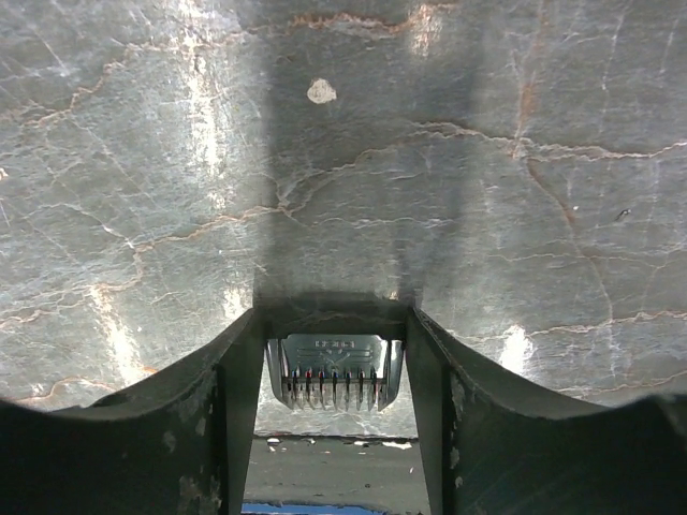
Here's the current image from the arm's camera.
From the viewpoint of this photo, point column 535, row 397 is 72 mm away.
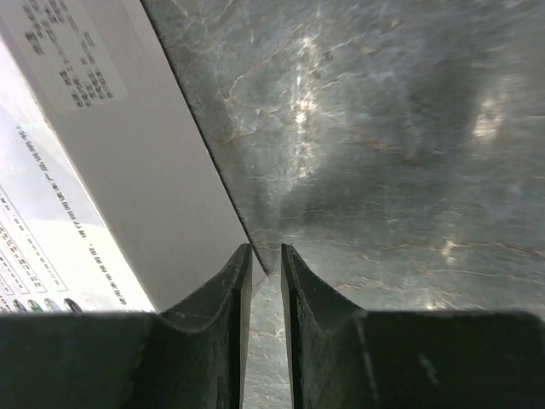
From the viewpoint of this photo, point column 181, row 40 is 143 mm away.
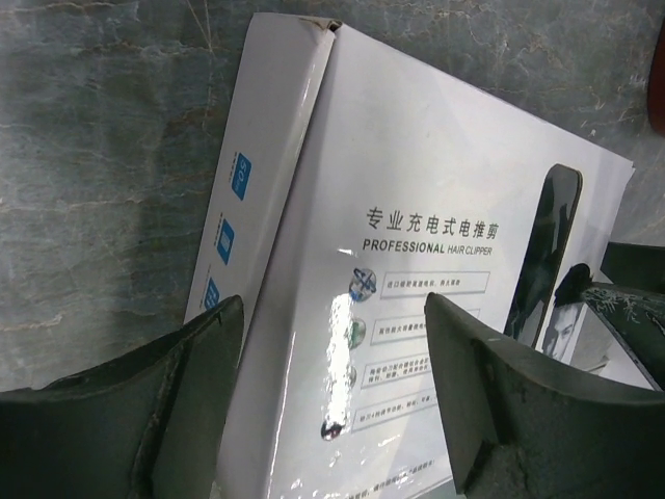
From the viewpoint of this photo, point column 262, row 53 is 150 mm away.
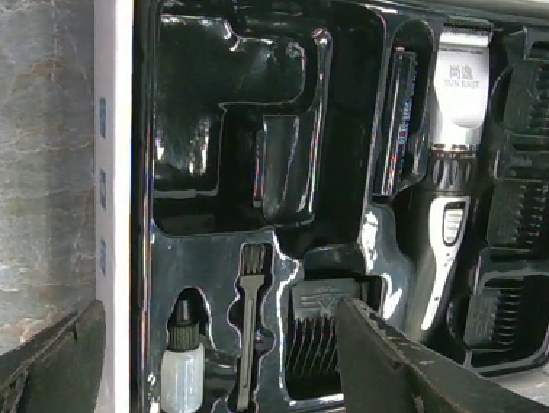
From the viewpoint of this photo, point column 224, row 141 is 272 mm away.
